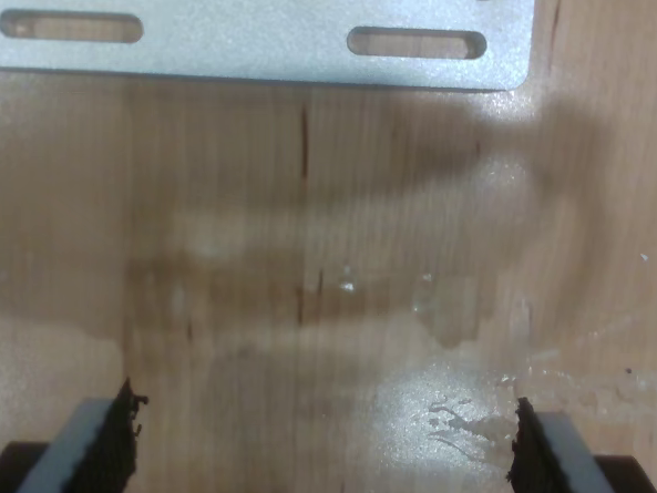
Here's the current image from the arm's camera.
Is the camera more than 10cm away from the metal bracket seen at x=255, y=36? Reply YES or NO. YES
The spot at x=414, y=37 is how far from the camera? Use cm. Roughly 15.3cm from the viewpoint.
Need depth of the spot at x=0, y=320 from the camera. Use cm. It's 16.4cm away.
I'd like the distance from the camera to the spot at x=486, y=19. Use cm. 15.0cm, roughly.
